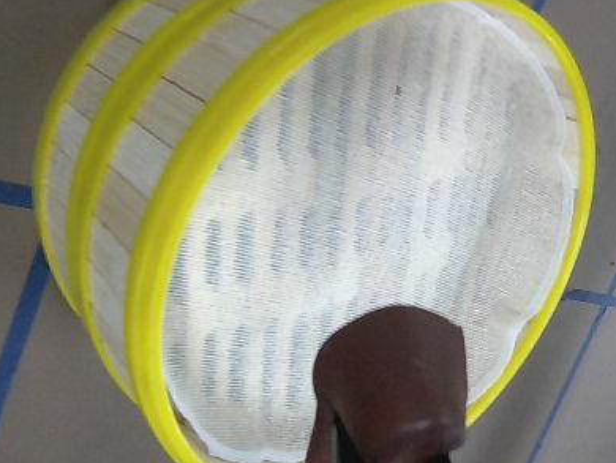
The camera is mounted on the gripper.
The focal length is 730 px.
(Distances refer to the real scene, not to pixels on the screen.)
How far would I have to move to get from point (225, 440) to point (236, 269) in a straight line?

around 75 mm

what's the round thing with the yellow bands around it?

it looks like a basket made of pale wooden slats.

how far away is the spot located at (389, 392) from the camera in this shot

around 135 mm

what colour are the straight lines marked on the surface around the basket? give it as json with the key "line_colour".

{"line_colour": "blue"}

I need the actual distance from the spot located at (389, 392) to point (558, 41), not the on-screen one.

around 203 mm

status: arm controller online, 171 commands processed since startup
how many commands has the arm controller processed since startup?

it has processed 171 commands since startup.

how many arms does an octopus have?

an octopus has eight arms.

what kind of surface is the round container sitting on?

it's on a flat, dull grey-brown surface.

